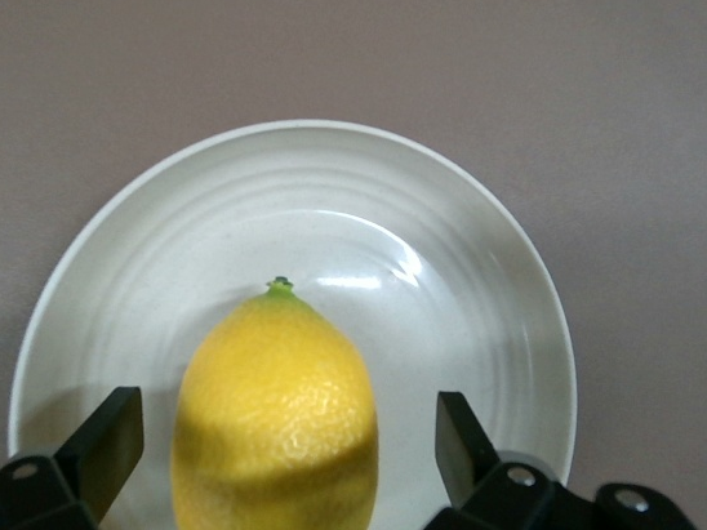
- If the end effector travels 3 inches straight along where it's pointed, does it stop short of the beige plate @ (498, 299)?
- No.
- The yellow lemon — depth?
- 5.0 inches.
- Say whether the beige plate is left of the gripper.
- No.
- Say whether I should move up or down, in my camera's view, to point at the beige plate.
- Up.
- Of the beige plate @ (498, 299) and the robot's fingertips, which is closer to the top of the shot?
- The beige plate @ (498, 299).
